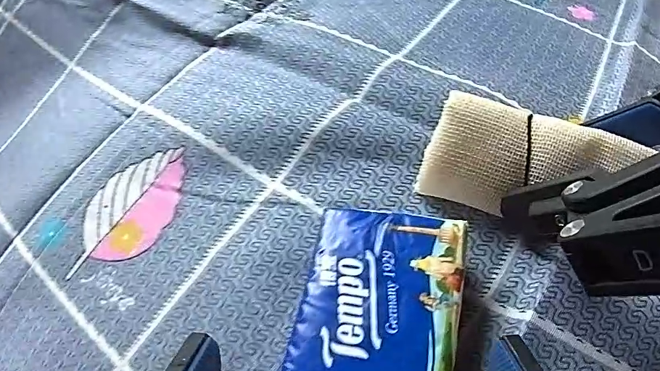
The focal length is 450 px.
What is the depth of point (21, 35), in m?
0.27
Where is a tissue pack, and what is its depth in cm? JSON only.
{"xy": [382, 337], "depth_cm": 13.3}
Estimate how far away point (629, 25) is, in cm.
24.6
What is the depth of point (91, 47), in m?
0.27
